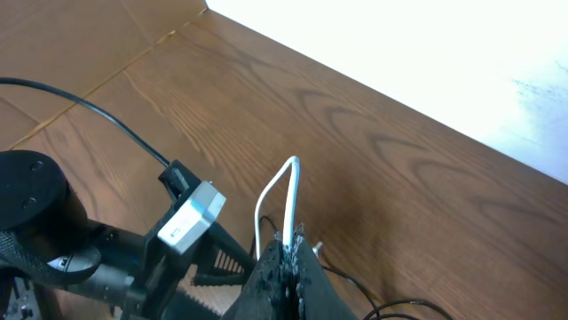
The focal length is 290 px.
> How do the surface at (373, 164) and the surface at (76, 157) compare, which is closer to the camera?
the surface at (373, 164)
> The surface at (449, 252) is how far from the camera in m?
0.430m
> Please report the distance between the lens and the surface at (556, 84). In m, please.
0.359m
> Is the surface at (358, 249) nearer the camera than the surface at (165, 236) is? Yes or no?
no
